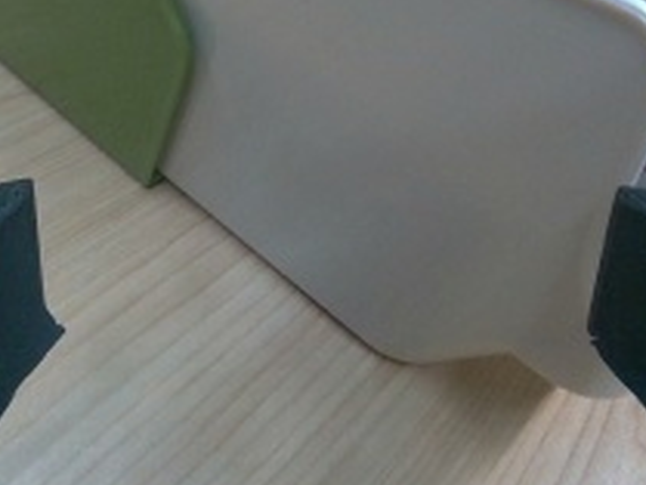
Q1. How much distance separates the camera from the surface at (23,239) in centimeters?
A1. 8.6cm

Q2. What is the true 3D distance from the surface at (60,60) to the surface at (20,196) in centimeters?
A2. 13.1cm

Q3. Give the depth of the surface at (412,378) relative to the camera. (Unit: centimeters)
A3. 17.6cm

